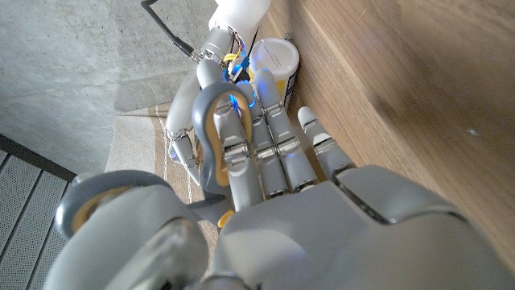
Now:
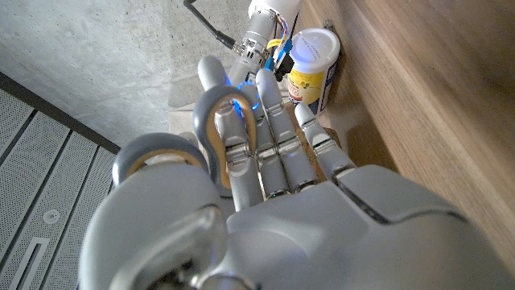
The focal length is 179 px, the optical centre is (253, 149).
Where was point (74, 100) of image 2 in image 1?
out of view
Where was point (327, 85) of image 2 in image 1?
[288, 95]
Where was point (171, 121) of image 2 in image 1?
[117, 126]
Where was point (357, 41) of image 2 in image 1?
[315, 52]
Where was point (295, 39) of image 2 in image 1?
[257, 46]
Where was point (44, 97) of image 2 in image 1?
out of view
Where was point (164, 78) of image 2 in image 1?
[110, 77]
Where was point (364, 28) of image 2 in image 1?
[322, 40]
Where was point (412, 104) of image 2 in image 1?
[366, 111]
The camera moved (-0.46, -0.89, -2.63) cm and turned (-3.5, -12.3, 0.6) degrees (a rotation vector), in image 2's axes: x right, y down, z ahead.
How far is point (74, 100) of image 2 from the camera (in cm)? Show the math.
Match in image 1: out of view, so can't triangulate
Estimated depth ≈ 116.2 cm
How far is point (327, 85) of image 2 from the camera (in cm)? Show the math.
Match in image 1: (288, 95)
Lens distortion: small, but non-square pixels can throw off triangulation
Estimated depth ≈ 37.5 cm
